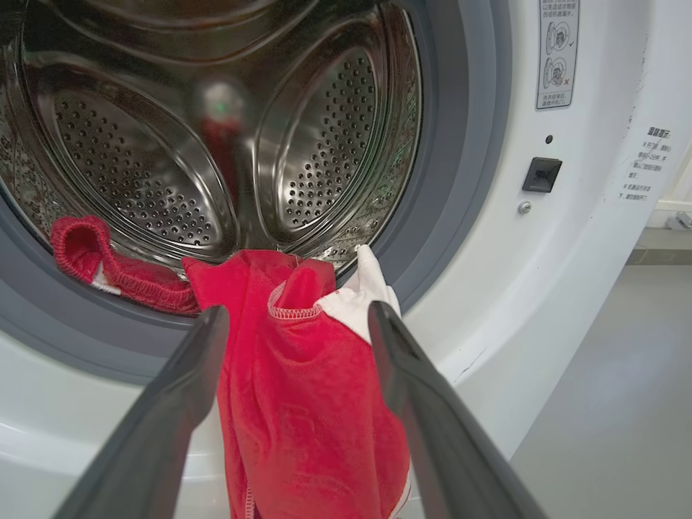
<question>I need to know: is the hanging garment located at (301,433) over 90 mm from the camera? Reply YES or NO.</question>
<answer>YES</answer>
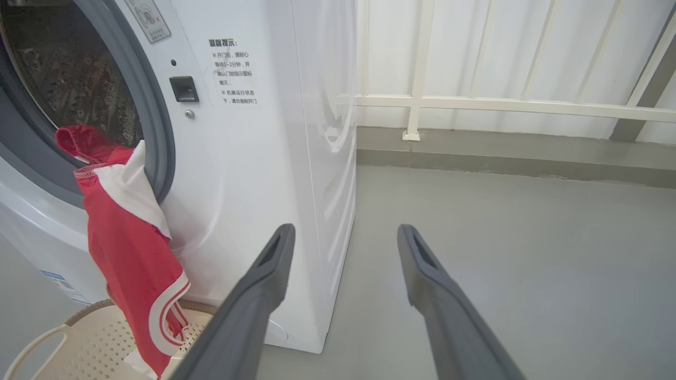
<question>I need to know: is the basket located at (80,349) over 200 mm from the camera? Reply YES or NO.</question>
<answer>YES</answer>
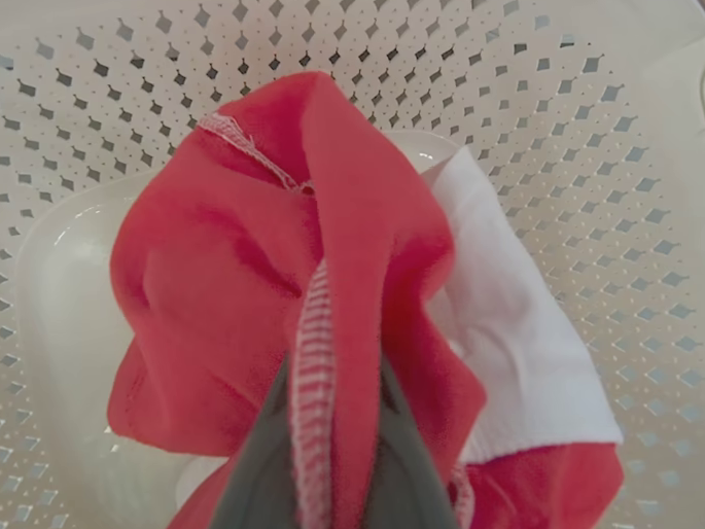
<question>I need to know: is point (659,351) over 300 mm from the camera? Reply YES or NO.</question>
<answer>NO</answer>
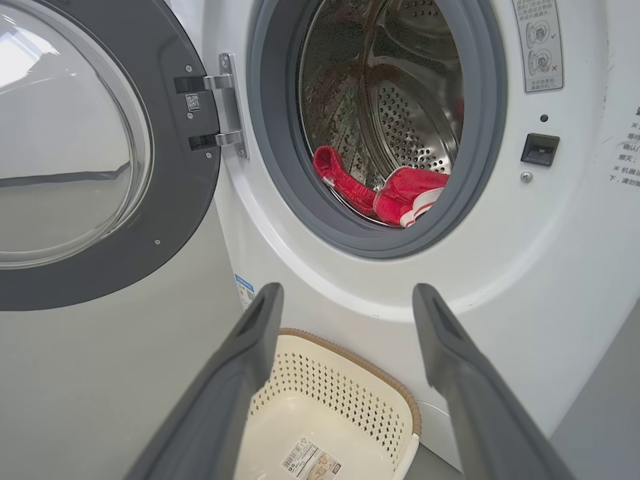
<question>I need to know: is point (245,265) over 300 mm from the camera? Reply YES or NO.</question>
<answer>YES</answer>
